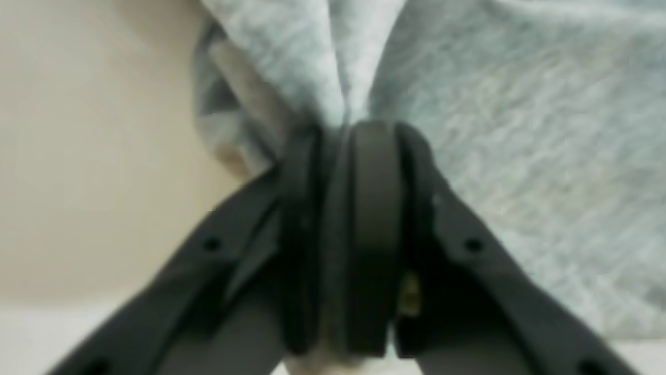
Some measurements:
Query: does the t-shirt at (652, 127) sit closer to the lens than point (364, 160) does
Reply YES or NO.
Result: NO
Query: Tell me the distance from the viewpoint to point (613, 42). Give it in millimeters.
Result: About 146 mm.
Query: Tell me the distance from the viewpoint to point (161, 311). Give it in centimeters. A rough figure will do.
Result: 7 cm.
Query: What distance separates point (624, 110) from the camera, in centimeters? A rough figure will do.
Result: That's 15 cm.
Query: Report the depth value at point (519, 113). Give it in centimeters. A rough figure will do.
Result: Depth: 14 cm.
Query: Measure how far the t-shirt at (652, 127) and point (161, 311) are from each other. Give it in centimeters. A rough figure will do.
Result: About 14 cm, straight-line.
